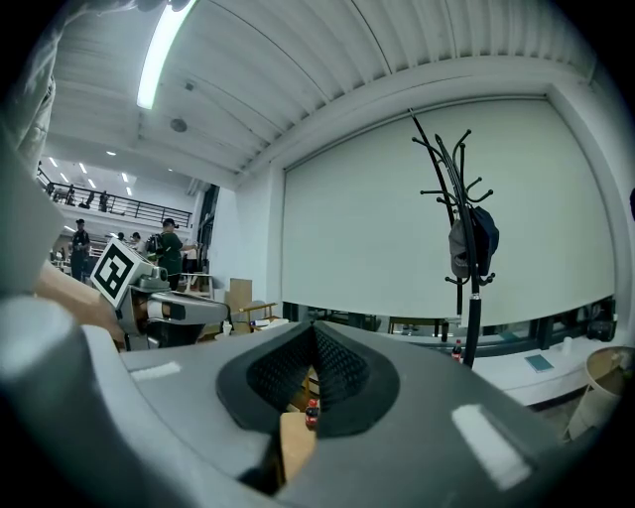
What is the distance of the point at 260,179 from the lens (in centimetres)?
211.9

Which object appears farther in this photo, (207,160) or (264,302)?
(207,160)

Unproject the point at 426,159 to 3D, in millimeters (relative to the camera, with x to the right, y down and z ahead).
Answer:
(948, -730, 978)

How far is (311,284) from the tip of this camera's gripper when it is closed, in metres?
1.477

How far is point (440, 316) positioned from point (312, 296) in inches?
44.92

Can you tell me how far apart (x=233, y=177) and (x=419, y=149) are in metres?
2.938

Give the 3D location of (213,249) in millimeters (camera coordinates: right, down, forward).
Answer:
(-2302, 73, 3139)

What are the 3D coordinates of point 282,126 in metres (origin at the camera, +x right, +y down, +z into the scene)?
(-0.398, -1.568, 1.642)

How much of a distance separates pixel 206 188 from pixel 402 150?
7515 mm

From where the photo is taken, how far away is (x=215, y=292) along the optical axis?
2244mm

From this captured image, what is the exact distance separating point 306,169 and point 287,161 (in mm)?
342

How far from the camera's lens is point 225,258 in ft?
8.405

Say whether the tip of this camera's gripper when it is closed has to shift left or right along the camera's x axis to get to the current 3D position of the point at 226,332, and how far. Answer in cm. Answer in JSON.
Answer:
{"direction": "left", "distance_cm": 88.1}

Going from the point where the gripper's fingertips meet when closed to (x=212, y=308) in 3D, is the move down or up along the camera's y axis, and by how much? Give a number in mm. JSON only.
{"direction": "down", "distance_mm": 29}

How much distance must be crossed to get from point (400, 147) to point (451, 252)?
1.116 metres

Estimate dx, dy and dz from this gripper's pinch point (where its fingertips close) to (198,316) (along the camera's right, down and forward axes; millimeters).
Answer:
(-139, 36, 49)

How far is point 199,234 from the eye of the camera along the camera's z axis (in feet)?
17.950

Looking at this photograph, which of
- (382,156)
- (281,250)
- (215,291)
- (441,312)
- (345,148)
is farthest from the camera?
(215,291)

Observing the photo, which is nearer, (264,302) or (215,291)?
(264,302)

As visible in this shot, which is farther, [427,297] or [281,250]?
[281,250]

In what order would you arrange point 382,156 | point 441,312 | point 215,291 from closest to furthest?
1. point 441,312
2. point 382,156
3. point 215,291

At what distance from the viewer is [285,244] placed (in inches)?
73.91

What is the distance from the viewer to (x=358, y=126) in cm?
134.8

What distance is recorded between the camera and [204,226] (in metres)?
4.988

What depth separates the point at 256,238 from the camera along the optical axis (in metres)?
1.934

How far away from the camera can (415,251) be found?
3.261ft

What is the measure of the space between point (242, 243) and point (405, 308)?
7.194 ft
